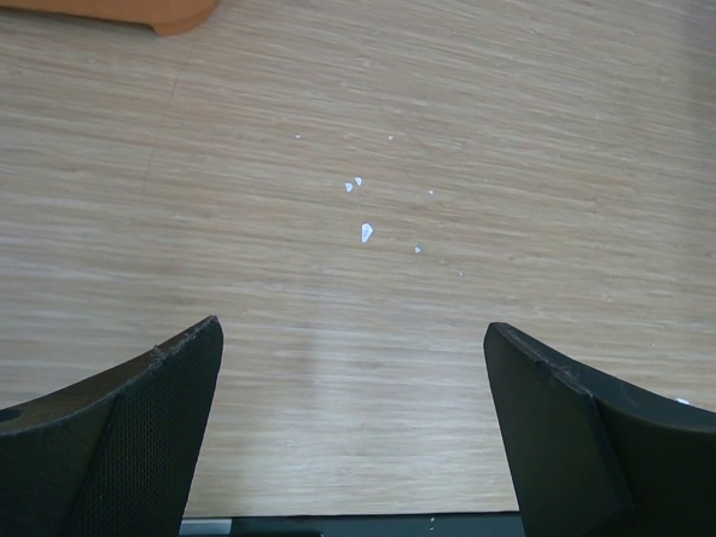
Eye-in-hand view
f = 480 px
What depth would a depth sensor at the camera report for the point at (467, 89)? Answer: roughly 443 mm
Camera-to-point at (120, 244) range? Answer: roughly 352 mm
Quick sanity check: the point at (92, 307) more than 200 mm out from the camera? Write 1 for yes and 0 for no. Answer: 1
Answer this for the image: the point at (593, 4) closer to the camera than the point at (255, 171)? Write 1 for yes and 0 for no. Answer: 0
